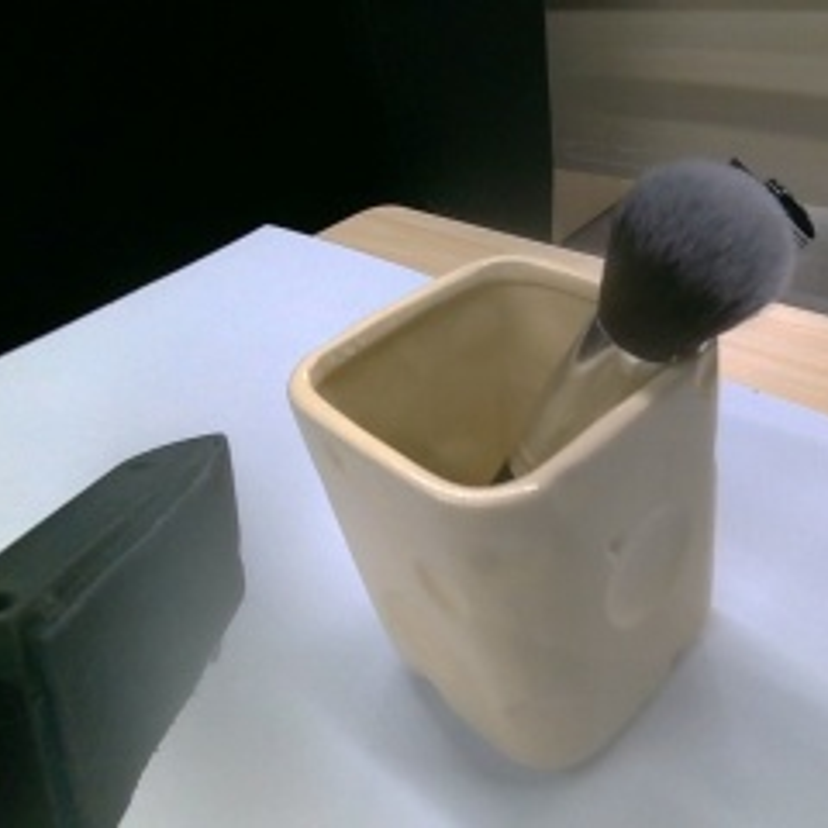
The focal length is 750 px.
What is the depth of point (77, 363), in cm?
42.6
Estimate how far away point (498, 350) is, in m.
0.224
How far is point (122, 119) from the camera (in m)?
0.725
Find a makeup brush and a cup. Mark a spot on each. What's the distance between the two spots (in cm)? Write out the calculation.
Makeup brush: at (698, 250), depth ≈ 13.3 cm
Cup: at (536, 577), depth ≈ 15.0 cm
Gap across the image ≈ 6.8 cm
Depth gap = 15.0 − 13.3 = 1.7 cm
Straight-line distance = √(gap across the image² + depth gap²) = √(6.8² + 1.7²) = 7.0 cm
